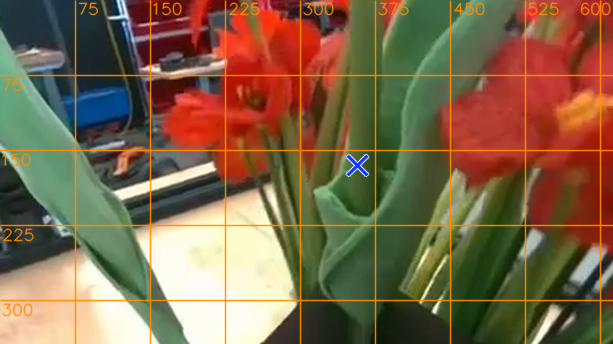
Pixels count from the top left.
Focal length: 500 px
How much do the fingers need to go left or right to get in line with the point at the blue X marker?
2 mm to the left
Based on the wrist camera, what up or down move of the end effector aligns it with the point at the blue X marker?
33 mm up
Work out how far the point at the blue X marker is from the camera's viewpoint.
87 mm
